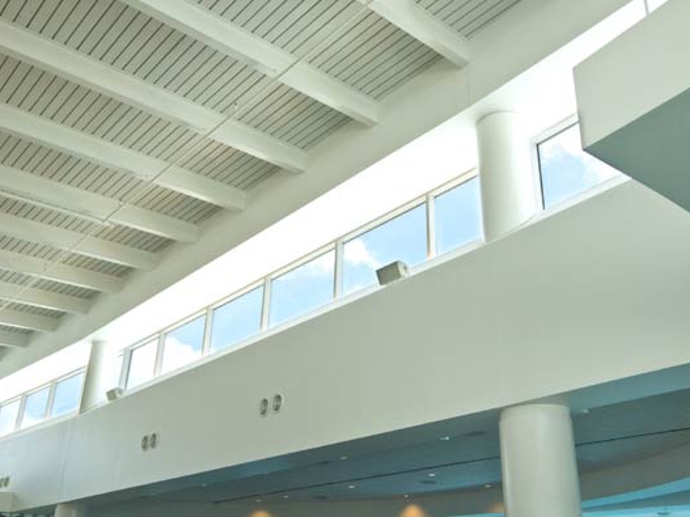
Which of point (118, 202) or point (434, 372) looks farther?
point (118, 202)

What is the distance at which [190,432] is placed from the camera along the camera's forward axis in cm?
1099

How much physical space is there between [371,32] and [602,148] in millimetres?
5507

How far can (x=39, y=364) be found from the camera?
1670cm

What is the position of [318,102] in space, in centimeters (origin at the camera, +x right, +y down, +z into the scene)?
(-34, -201, 953)

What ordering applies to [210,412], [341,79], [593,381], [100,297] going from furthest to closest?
[100,297]
[210,412]
[341,79]
[593,381]

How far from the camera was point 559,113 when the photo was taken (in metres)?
8.44

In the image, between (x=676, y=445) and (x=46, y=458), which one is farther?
(x=46, y=458)

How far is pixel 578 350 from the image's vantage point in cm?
622

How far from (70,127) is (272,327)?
4381mm

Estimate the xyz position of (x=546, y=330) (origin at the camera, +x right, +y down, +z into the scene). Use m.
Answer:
(1.72, 0.62, 6.49)

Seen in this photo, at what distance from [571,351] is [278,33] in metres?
4.57

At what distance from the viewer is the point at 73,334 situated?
50.4 feet

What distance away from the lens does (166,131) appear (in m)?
9.75

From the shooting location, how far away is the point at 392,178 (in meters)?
9.70

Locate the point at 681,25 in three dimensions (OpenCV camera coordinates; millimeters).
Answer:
(1334, -928, 3048)

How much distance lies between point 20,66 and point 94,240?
15.3ft

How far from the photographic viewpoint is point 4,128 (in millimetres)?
8991

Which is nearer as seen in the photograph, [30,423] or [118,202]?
[118,202]

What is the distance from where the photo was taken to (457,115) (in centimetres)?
842

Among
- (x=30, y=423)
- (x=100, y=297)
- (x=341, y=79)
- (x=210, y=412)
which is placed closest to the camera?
(x=341, y=79)

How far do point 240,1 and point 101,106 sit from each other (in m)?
2.69

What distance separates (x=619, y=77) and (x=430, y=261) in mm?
6485
